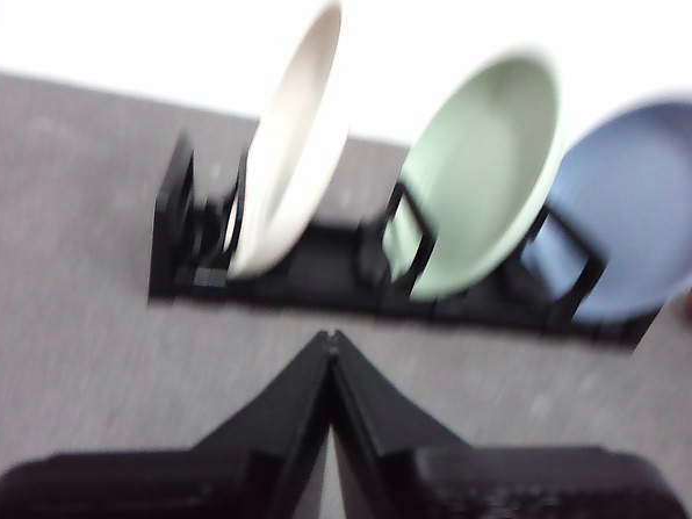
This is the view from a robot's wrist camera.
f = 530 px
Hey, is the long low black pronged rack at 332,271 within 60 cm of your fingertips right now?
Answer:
Yep.
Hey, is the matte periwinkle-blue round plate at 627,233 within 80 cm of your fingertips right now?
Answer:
Yep.
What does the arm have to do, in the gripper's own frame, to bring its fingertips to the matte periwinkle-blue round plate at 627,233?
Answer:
26.0 cm to the right / 8.6 cm down / 33.3 cm forward.
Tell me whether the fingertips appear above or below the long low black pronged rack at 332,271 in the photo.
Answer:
Below.
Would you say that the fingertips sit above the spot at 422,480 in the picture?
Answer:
Yep.
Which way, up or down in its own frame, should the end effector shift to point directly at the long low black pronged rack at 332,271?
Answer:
Down.
